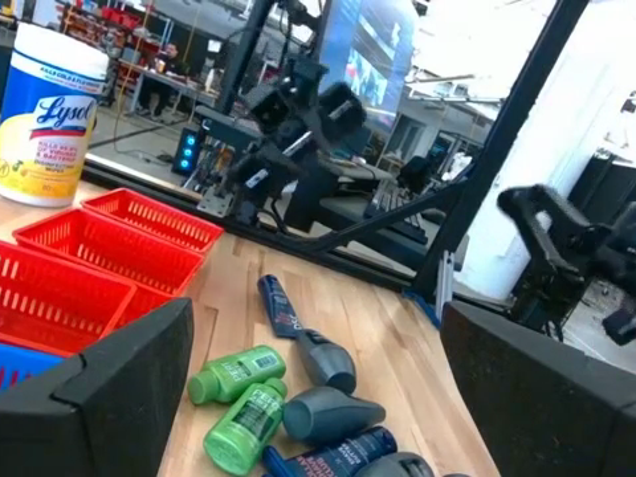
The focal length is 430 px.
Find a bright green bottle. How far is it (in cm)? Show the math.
Pixel: (237, 437)
Endpoints: (230, 407), (268, 440)
Span in pixels = √((268 − 230)² + (440 − 407)²) = 50 px
Physical span ≈ 3.3 cm
Depth = focal length × physical span / span in pixels = 430 × 3.3 / 50 = 28.4 cm
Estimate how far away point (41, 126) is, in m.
0.498
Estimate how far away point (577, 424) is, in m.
0.065
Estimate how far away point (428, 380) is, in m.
0.477
